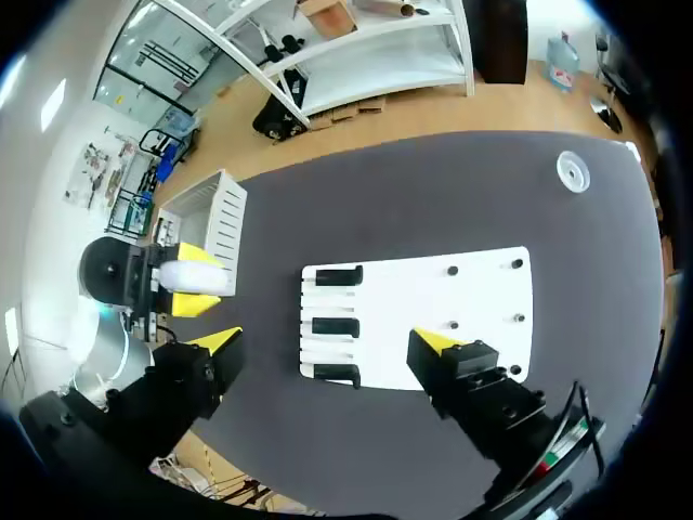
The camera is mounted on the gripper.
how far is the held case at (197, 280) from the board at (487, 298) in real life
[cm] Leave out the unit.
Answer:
27.5
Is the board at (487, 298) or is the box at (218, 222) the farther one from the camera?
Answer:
box
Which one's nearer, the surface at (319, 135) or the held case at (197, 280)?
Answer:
held case at (197, 280)
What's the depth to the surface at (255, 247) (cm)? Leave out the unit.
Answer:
38.6
